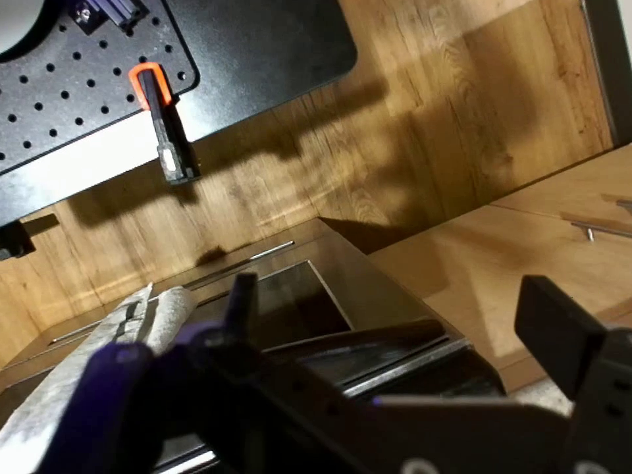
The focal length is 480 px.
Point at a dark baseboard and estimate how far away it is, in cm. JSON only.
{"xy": [612, 73], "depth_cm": 140.9}
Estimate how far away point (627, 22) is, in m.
1.361
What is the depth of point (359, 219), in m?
1.399
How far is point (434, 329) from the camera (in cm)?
47.3
